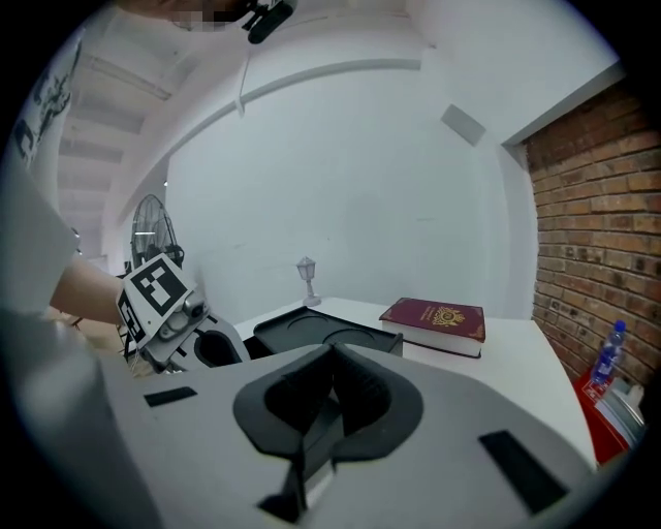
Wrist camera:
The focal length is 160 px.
larger camera distance point [248, 159] or point [432, 183]: point [248, 159]
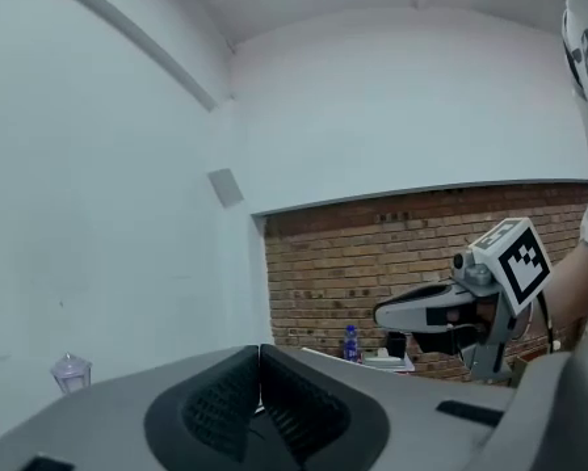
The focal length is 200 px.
larger camera distance point [418, 230] or point [264, 97]: point [264, 97]
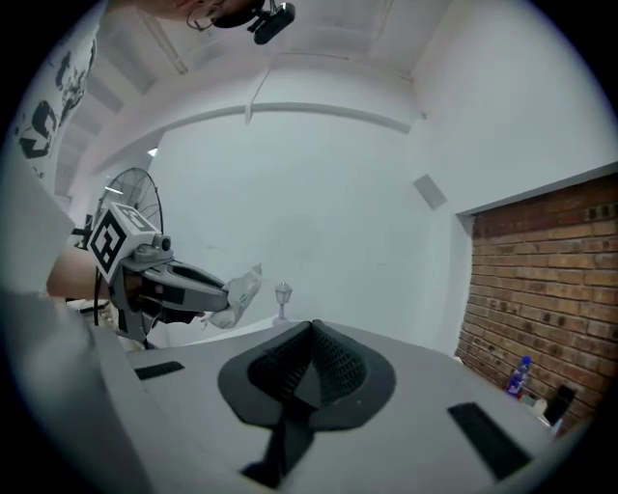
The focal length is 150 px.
larger camera distance point [377, 124] or point [204, 301]: point [377, 124]
